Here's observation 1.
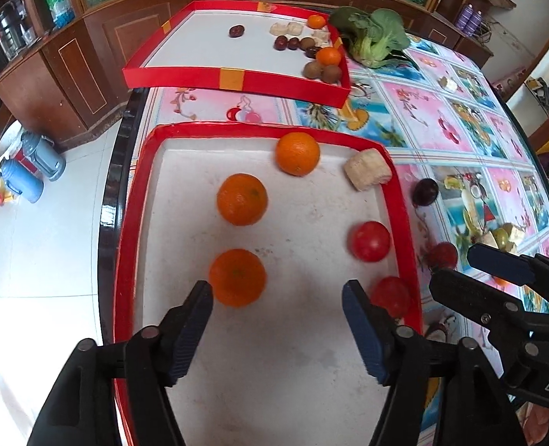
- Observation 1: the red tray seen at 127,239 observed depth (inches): 5.4
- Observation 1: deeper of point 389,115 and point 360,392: point 389,115
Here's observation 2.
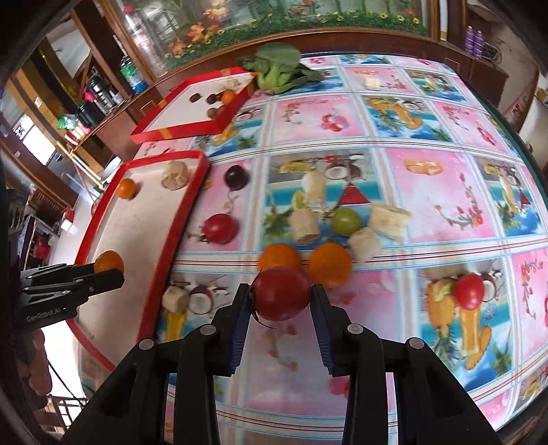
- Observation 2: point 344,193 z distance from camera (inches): 8.2
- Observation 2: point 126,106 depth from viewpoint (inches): 34.8
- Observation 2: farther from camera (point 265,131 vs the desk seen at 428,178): point 265,131
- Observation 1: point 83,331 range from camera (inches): 28.8
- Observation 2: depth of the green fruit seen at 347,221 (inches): 6.8
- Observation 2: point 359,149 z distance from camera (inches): 9.0
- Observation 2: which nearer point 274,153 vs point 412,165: point 412,165
